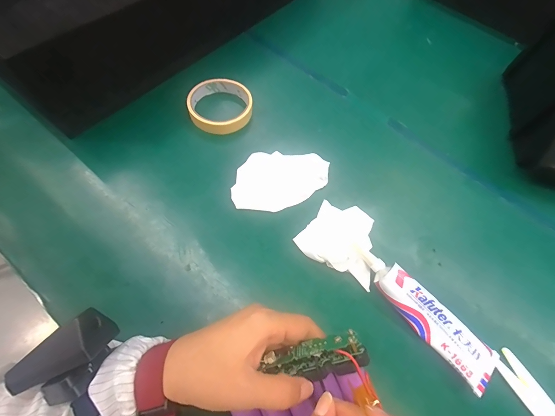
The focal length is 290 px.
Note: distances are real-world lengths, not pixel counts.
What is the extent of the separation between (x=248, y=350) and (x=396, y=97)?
0.422 m

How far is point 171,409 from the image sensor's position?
0.655 feet

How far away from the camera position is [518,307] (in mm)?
316

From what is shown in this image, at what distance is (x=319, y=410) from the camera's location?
0.193 metres

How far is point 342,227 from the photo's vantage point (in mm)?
336

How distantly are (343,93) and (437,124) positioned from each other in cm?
14.8

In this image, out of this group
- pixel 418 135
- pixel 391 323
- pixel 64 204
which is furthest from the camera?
pixel 418 135

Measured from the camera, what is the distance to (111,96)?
0.387 meters

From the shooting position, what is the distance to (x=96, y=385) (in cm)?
19.4

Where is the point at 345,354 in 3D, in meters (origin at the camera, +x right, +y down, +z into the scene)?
(0.048, 0.104, 0.204)

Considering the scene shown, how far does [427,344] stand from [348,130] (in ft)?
0.941

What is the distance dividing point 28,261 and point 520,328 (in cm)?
52.7

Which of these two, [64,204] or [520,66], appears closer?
[64,204]

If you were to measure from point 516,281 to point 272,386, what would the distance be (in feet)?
1.017

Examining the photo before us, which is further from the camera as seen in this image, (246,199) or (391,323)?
(246,199)

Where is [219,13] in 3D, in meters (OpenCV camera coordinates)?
(-0.088, -0.295, 0.435)

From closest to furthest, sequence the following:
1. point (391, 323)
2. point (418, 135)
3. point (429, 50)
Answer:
point (391, 323) → point (418, 135) → point (429, 50)

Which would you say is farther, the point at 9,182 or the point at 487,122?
the point at 487,122

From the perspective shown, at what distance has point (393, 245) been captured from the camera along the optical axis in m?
0.342

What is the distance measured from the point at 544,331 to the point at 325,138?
335 mm

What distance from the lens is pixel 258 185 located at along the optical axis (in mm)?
354

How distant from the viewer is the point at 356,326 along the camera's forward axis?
29.8cm

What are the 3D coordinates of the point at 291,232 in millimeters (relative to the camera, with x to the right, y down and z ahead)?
(16, 29, 335)
